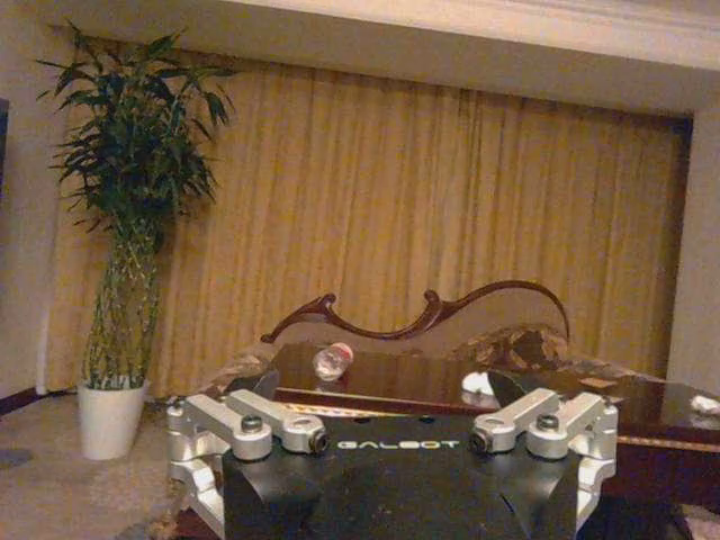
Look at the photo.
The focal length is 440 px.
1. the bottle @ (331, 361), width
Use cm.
9.4 cm
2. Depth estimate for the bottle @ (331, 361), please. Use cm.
91.6 cm
